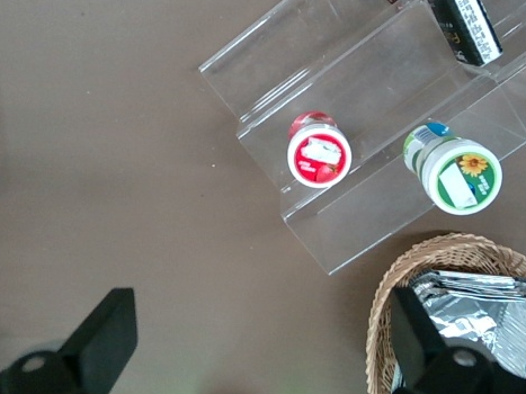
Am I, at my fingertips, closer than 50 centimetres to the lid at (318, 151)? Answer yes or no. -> Yes.
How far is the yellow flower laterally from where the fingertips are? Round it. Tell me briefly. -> Estimate: 14 centimetres to the right.
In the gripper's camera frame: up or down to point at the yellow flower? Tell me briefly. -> Up from the camera's view.
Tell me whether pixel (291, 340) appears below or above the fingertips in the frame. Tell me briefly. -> In the frame, pixel (291, 340) is below the fingertips.
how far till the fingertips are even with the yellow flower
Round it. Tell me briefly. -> It's 16 centimetres.
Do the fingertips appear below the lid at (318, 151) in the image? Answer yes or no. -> Yes.
